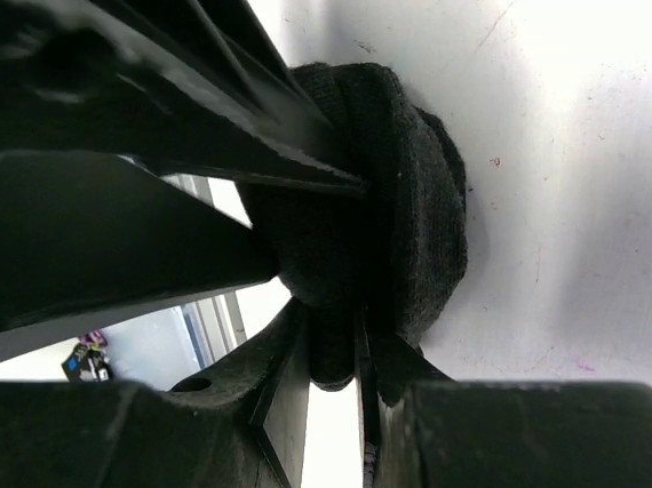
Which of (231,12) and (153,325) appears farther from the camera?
(153,325)

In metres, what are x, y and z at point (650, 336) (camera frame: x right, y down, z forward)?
(0.073, 0.021, 0.097)

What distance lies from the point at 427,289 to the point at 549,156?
0.046 metres

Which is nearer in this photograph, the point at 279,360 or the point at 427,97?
the point at 279,360

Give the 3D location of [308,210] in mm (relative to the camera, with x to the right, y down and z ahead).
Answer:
(-5, -9, 120)

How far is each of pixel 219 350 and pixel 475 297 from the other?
23.3 cm

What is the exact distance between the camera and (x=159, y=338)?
438 mm

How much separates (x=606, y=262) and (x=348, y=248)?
62mm

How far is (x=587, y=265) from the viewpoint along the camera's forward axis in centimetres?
10.2

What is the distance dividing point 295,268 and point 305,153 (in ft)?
0.154

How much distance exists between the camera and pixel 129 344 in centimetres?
57.3

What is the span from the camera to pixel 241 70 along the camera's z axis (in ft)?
0.272

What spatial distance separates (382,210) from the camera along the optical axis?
0.119 metres

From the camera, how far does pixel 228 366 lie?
0.287ft

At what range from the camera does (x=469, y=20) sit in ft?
0.330

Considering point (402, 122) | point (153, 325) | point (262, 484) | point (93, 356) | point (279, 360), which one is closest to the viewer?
point (262, 484)

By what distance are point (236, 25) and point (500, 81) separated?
0.060m

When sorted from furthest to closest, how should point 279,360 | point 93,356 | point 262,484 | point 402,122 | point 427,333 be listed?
point 93,356 > point 427,333 > point 402,122 > point 279,360 > point 262,484

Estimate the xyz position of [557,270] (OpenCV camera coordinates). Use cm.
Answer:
(5.7, 0.7, 10.8)

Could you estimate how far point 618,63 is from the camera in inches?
3.24

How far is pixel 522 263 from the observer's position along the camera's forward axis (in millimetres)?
115

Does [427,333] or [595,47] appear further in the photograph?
[427,333]
